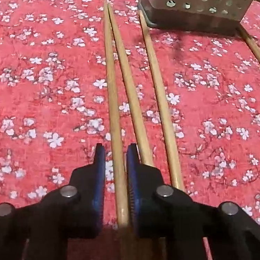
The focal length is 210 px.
Q1. Which is nearest the camera out of point x=31, y=126 and point x=90, y=25?
A1. Should be point x=31, y=126.

Q2. Measure point x=143, y=201 to point x=119, y=56, straight line.
A2. roughly 13.4 centimetres

Q3. i need the depth for point x=143, y=201
A3. It's roughly 7.5 centimetres from the lens.

Q4. Any idea how far point x=163, y=109 is from point x=167, y=188?
A4. Roughly 8.2 centimetres in a straight line.

Q5. Which is farther from the spot the photo was taken from, point x=163, y=109 or point x=167, y=188?
A5. Point x=163, y=109.

Q6. Report the depth value at point x=119, y=56.
A6. 17.4 centimetres, roughly.

Q7. Checking: how far is point x=217, y=122 from my camera right now?
A7. Point x=217, y=122 sits about 16.1 centimetres away.

